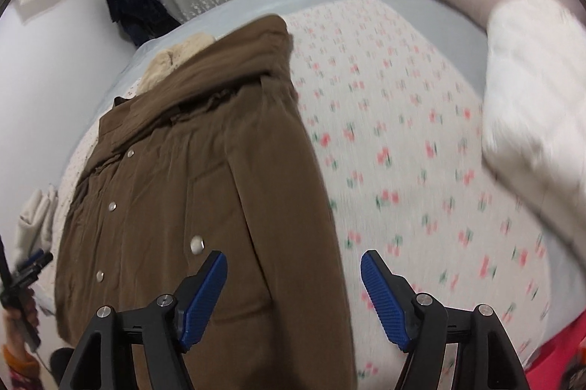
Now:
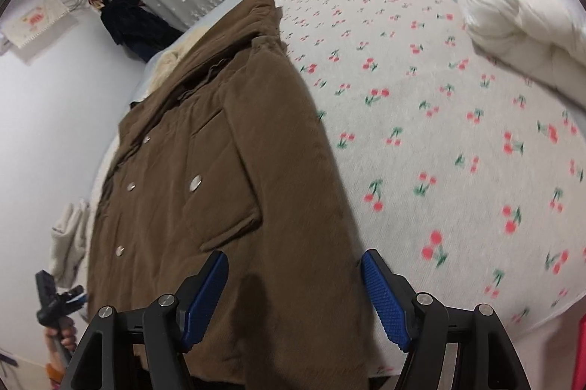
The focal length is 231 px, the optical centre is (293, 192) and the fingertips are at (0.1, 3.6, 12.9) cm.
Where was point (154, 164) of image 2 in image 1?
[142, 193]
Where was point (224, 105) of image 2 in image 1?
[229, 158]
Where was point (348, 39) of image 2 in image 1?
[364, 112]
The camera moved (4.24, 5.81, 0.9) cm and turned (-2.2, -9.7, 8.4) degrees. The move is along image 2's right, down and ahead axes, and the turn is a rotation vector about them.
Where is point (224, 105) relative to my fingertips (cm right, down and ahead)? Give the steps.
Match in image 1: (229, 158)
Lens distortion: too large to triangulate
Depth by eye ≈ 21.8 cm
Right of the camera ≈ -7.2 cm
Down from the camera ≈ -9.0 cm
Offset = (right, down, depth) - fingertips = (-7.2, -9.0, 21.8) - (0.1, 3.6, 12.9) = (-7.3, -12.6, 8.9) cm
Between the fingers? no
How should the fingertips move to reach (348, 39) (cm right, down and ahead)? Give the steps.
Match in image 1: (364, 112)
Lens distortion: too large to triangulate
Depth by eye ≈ 20.8 cm
Right of the camera ≈ 6.0 cm
Down from the camera ≈ -16.9 cm
Offset = (right, down, depth) - fingertips = (6.0, -16.9, 20.8) - (0.1, 3.6, 12.9) = (5.9, -20.5, 7.9) cm
Between the fingers? no
